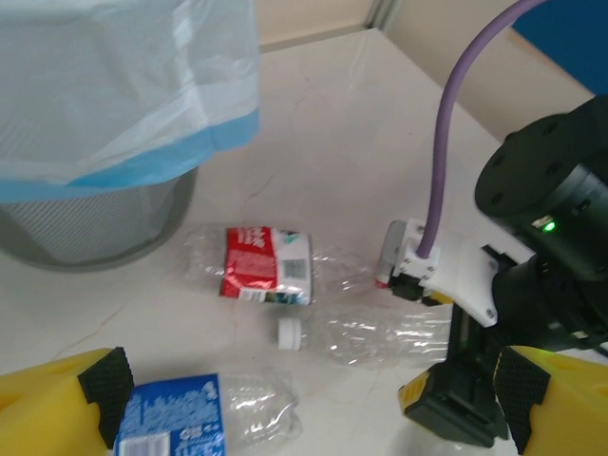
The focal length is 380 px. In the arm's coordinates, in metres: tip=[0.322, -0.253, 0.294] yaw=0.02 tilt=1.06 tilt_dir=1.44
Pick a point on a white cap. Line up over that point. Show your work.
White cap: at (289, 333)
Where the gripper would land: (228, 443)
Gap right in the image ≈ 0.045 m
Gap up in the image ≈ 0.088 m
Image right, in the arm's axes = (cos(yaw), sin(yaw)) = (cos(0.02), sin(0.02)) = (1.000, 0.020)
Image up, in the arm's axes = (-sin(yaw), cos(yaw)) = (-0.020, 1.000)
Move = gap right × image right + gap up × image up = 0.045 × (1.000, 0.020) + 0.088 × (-0.020, 1.000) = (0.043, 0.089) m
New position = tip + move = (0.322, -0.253) + (0.043, 0.089) = (0.365, -0.164) m
Distance to move = √(0.043² + 0.089²) = 0.099 m
Lined up before moving (within 0.02 m)? 0.099 ≥ 0.02, so no
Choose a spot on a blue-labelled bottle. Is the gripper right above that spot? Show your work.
Blue-labelled bottle: at (189, 417)
Where the gripper would land: (228, 443)
Gap right in the image ≈ -0.033 m
Gap up in the image ≈ 0.015 m
Image right, in the arm's axes = (cos(yaw), sin(yaw)) = (cos(0.02), sin(0.02)) = (1.000, 0.020)
Image up, in the arm's axes = (-sin(yaw), cos(yaw)) = (-0.020, 1.000)
Move = gap right × image right + gap up × image up = -0.033 × (1.000, 0.020) + 0.015 × (-0.020, 1.000) = (-0.033, 0.014) m
New position = tip + move = (0.322, -0.253) + (-0.033, 0.014) = (0.289, -0.239) m
Distance to move = √((-0.033)² + 0.014²) = 0.036 m
Lined up (within 0.02 m)? 0.036 ≥ 0.02, so no
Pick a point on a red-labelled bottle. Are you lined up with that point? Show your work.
Red-labelled bottle: at (265, 267)
Where the gripper would land: (228, 443)
Gap right in the image ≈ 0.018 m
Gap up in the image ≈ 0.149 m
Image right, in the arm's axes = (cos(yaw), sin(yaw)) = (cos(0.02), sin(0.02)) = (1.000, 0.020)
Image up, in the arm's axes = (-sin(yaw), cos(yaw)) = (-0.020, 1.000)
Move = gap right × image right + gap up × image up = 0.018 × (1.000, 0.020) + 0.149 × (-0.020, 1.000) = (0.015, 0.149) m
New position = tip + move = (0.322, -0.253) + (0.015, 0.149) = (0.337, -0.104) m
Distance to move = √(0.015² + 0.149²) = 0.150 m
Lined up (within 0.02 m)? 0.150 ≥ 0.02, so no
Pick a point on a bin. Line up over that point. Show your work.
Bin: at (95, 214)
Where the gripper would land: (228, 443)
Gap right in the image ≈ -0.131 m
Gap up in the image ≈ 0.156 m
Image right, in the arm's axes = (cos(yaw), sin(yaw)) = (cos(0.02), sin(0.02)) = (1.000, 0.020)
Image up, in the arm's axes = (-sin(yaw), cos(yaw)) = (-0.020, 1.000)
Move = gap right × image right + gap up × image up = -0.131 × (1.000, 0.020) + 0.156 × (-0.020, 1.000) = (-0.134, 0.153) m
New position = tip + move = (0.322, -0.253) + (-0.134, 0.153) = (0.188, -0.100) m
Distance to move = √((-0.134)² + 0.153²) = 0.203 m
Lined up before moving (within 0.02 m)? 0.203 ≥ 0.02, so no
